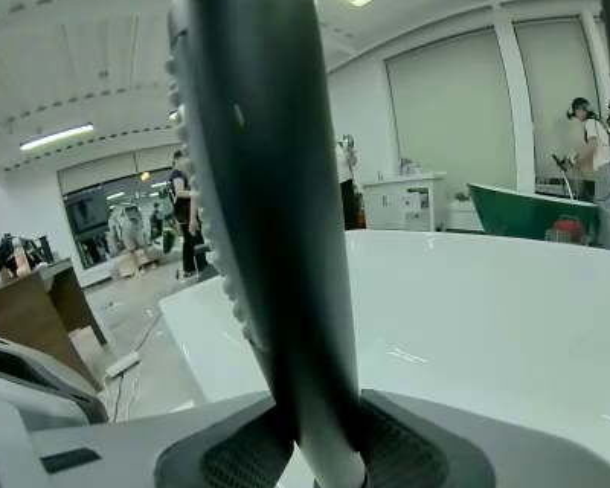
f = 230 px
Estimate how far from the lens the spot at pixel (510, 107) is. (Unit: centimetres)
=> 185.9cm
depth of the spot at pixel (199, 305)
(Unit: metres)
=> 0.478m
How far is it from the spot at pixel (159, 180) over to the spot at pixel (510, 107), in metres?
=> 6.276m
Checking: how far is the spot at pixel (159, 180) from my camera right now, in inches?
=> 190.9in
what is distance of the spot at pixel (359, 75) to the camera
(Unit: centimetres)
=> 317.1cm
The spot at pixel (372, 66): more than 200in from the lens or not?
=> No
